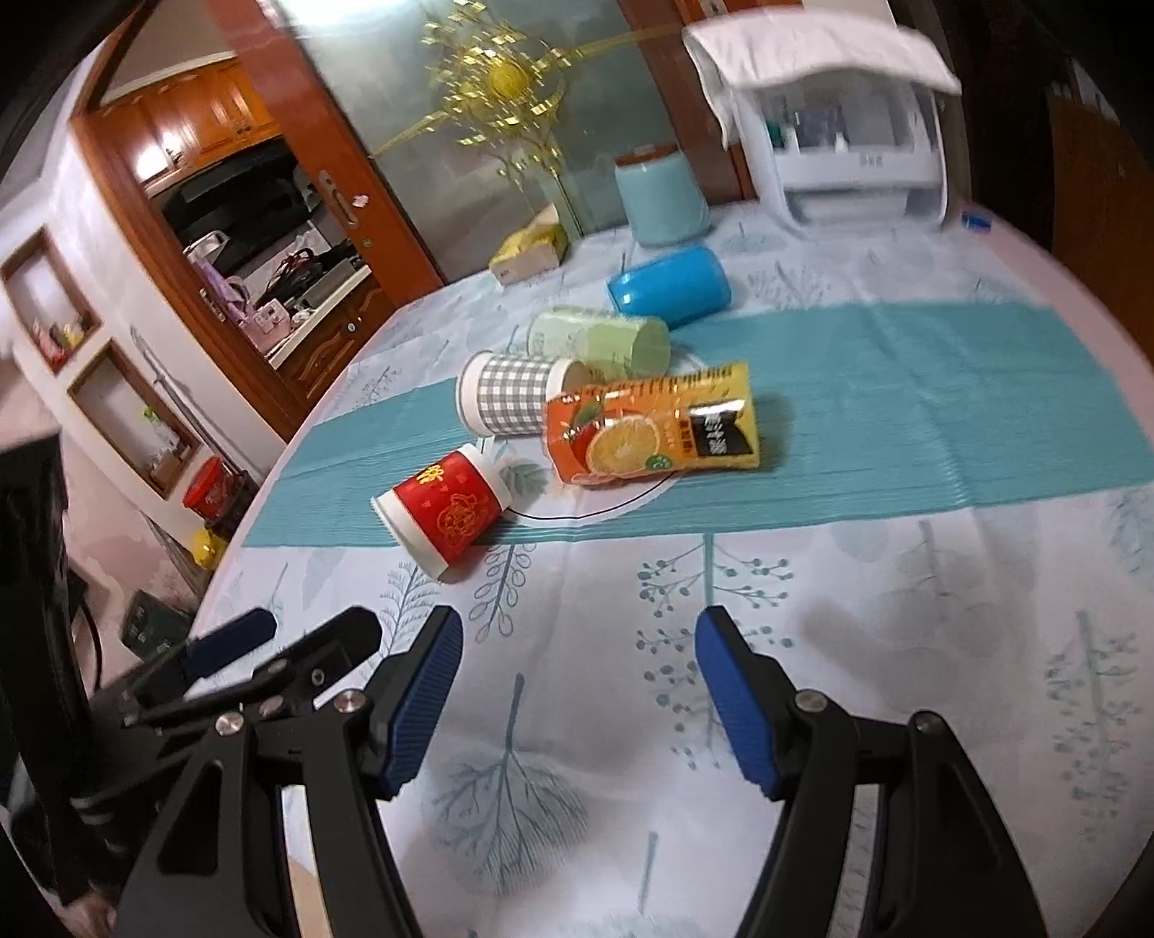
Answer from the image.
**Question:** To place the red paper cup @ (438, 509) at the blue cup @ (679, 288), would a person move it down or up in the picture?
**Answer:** up

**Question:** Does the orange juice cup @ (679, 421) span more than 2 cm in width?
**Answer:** yes

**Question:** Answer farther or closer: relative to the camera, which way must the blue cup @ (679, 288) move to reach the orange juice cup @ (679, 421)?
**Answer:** closer

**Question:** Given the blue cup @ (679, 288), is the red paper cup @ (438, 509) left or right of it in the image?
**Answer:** left

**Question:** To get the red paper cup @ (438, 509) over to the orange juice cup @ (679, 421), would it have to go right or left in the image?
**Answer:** right

